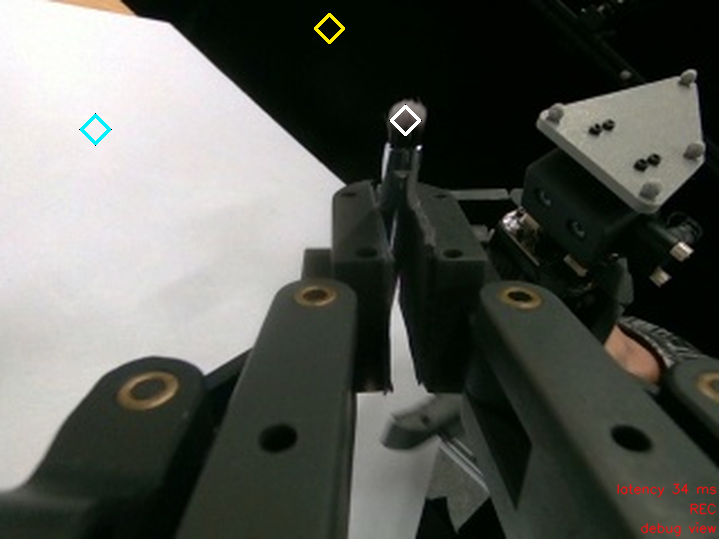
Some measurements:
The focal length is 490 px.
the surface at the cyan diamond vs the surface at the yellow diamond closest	surface at the cyan diamond
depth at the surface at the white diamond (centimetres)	9.9
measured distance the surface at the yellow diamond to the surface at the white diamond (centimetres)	86.6
